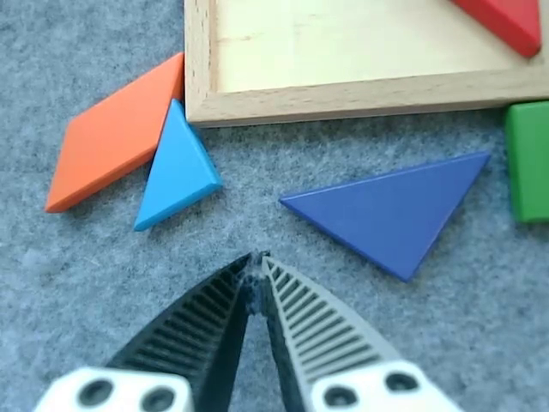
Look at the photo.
sensor-to-dark blue wooden triangle at column 390, row 211 distance: 12 cm
the surface at column 213, row 324 vs the surface at column 281, row 81 closest: the surface at column 213, row 324
camera depth of the surface at column 62, row 26: 15 cm
depth of the surface at column 110, row 275: 14 cm
the surface at column 199, row 280 depth (from camera): 14 cm
